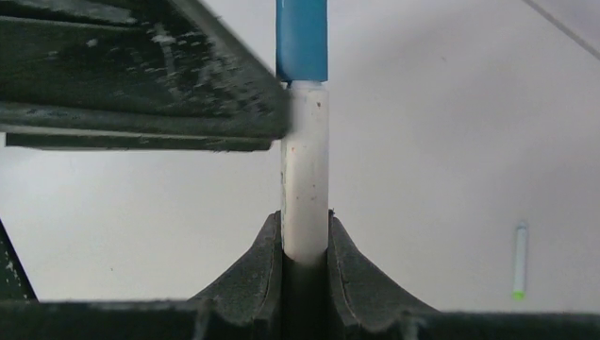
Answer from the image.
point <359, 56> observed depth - 20 inches.
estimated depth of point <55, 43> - 3 inches.
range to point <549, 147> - 18 inches.
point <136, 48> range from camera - 3 inches.
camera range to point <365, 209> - 17 inches.
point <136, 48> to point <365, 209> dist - 14 inches.
